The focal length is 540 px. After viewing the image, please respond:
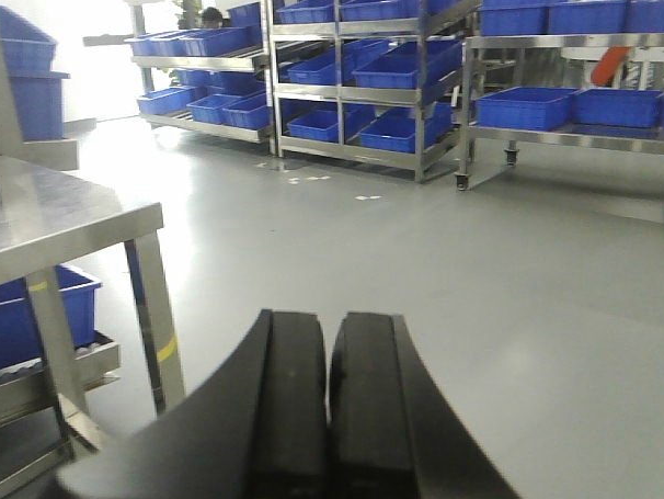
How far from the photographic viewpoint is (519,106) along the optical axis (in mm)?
2895

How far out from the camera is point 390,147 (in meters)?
3.35

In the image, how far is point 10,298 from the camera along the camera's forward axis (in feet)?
4.09

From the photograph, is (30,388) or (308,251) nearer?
(30,388)

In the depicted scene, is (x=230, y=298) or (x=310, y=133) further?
(x=310, y=133)

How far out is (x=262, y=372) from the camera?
0.09 m

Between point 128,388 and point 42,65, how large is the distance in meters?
0.91

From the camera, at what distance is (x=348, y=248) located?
2432mm

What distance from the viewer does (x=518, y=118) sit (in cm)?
291.1

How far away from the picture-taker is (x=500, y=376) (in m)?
1.57

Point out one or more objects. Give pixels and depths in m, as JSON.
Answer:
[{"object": "steel worktop", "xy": [53, 212], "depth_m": 0.671}]

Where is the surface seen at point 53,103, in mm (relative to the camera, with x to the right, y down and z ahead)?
(-583, -305, 1103)

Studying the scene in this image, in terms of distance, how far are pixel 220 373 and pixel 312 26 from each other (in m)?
3.64

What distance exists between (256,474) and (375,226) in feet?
8.61

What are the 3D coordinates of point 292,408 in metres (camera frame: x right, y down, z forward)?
(-0.006, 0.025, 0.086)

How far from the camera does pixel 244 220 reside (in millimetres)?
2815

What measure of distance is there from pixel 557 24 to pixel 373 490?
305.3 cm

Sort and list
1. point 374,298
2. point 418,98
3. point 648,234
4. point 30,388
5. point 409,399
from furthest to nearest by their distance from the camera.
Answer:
point 418,98
point 648,234
point 374,298
point 30,388
point 409,399
